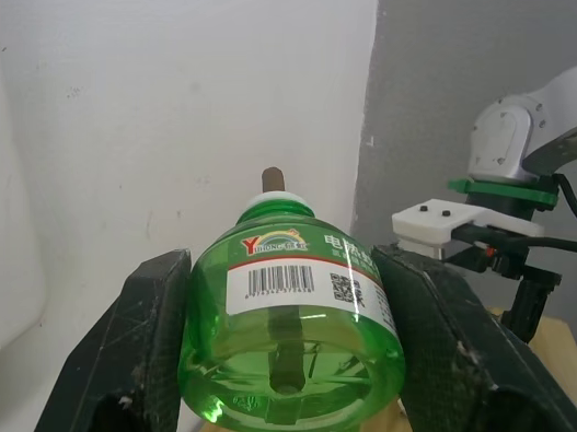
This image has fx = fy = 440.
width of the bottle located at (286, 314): 45mm
